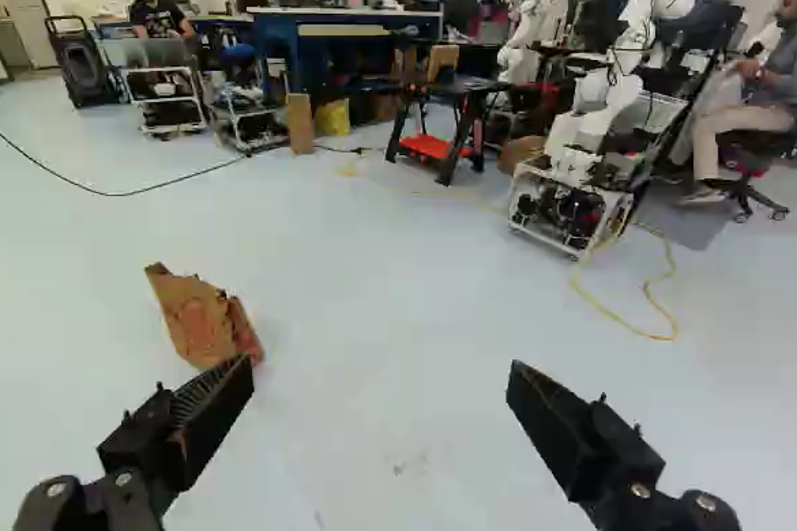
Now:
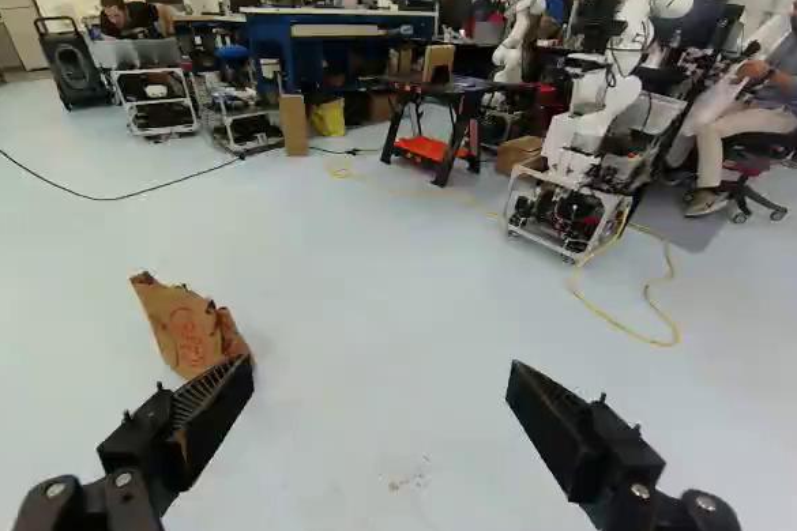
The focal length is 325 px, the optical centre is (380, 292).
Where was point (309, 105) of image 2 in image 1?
[315, 104]
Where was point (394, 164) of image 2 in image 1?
[399, 162]
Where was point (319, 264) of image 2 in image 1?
[325, 260]
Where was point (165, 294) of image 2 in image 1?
[177, 284]
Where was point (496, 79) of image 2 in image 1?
[500, 79]
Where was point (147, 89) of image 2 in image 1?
[156, 87]
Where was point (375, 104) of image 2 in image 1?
[380, 103]
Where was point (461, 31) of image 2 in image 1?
[465, 32]
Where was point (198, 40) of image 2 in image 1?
[205, 39]
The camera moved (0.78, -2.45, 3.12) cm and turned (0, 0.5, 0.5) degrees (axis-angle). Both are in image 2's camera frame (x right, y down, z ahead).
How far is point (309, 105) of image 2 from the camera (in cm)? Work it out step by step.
In image 1: (315, 104)
Lens distortion: small
Corrected for the turn = (315, 104) rotated by (0, -0.5, -0.5) degrees = (310, 104)
Disparity in x = 310 - 309 = 1 px, too small to triangulate
Depth by eye: about 296.5 cm
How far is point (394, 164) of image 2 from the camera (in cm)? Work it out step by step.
In image 1: (399, 162)
Lens distortion: small
Corrected for the turn = (399, 162) rotated by (0, -0.5, -0.5) degrees = (395, 162)
Disparity in y = 162 - 164 = -2 px, too small to triangulate
Depth by eye: about 263.1 cm
